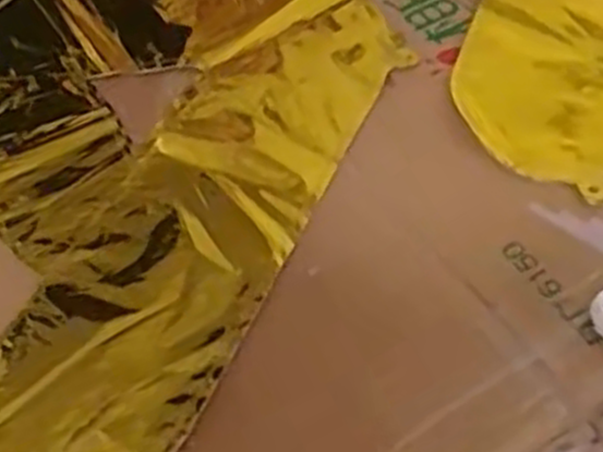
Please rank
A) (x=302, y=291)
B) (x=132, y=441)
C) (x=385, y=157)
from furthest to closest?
(x=385, y=157), (x=302, y=291), (x=132, y=441)

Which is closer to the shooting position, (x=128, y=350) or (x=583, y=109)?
(x=128, y=350)

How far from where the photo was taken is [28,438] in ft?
1.32

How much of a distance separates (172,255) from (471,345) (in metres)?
0.16

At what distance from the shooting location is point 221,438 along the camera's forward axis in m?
0.41

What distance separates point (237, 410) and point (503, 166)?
21.1 centimetres

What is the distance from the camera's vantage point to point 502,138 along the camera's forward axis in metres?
0.53

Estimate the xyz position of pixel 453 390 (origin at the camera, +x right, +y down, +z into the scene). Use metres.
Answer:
(0.069, 0.076, 0.435)

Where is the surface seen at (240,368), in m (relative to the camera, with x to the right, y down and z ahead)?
(-0.030, 0.068, 0.431)

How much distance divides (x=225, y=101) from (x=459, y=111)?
13.9cm

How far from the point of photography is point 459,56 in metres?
0.56

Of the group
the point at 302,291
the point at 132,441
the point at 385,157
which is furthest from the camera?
the point at 385,157

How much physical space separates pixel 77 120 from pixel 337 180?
0.16 meters

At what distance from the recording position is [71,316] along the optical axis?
0.44 metres

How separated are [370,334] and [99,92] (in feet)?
0.75

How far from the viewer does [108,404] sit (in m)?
0.41

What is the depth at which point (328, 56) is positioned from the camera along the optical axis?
1.806 feet

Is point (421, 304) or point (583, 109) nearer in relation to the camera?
point (421, 304)

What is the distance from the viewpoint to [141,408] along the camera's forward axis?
0.41 metres

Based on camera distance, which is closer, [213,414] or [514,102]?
[213,414]

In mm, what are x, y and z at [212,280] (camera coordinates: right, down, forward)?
(-47, 28, 461)

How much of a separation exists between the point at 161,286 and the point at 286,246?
69mm

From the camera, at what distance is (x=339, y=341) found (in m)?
0.44
